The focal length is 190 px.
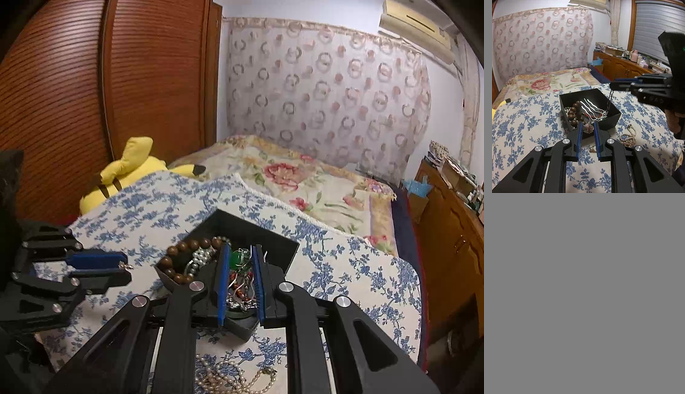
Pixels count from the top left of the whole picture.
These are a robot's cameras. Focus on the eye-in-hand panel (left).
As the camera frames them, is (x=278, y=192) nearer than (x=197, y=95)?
Yes

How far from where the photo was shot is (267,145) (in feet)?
4.461

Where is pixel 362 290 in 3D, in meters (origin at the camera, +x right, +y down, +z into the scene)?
(0.186, 0.132, 0.220)

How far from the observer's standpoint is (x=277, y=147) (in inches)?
53.40

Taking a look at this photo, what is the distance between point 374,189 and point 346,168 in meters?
0.913

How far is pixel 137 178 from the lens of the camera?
1.989 feet

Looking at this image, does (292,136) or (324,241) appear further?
(292,136)

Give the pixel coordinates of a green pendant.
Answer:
(239, 260)

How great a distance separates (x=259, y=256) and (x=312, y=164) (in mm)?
1246

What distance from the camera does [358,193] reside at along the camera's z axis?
97.6cm

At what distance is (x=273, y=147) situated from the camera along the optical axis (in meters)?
1.357

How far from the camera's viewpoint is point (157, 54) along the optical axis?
2.220 feet

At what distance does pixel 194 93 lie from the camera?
1062mm

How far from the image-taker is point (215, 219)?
10.69 inches

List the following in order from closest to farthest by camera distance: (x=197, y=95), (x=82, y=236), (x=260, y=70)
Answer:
(x=82, y=236), (x=197, y=95), (x=260, y=70)

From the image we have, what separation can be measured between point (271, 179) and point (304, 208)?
0.271 m

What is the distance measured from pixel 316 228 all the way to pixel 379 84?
1.895 meters

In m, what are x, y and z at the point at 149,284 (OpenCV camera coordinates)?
(-0.129, 0.112, 0.222)
